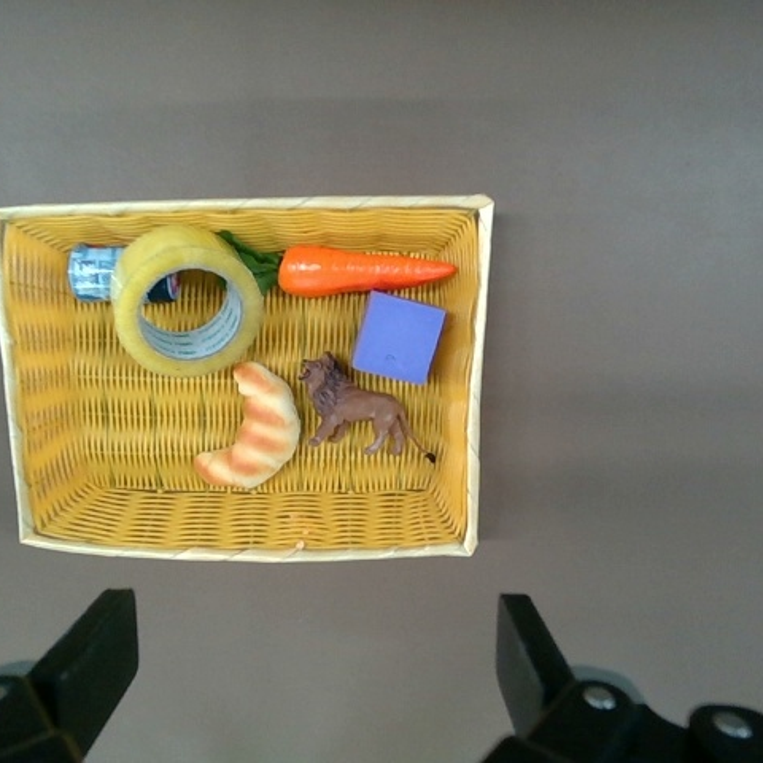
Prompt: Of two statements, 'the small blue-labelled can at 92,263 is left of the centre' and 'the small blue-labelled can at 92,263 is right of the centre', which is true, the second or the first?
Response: The first

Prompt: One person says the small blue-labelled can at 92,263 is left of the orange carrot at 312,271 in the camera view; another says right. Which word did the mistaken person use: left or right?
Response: Right

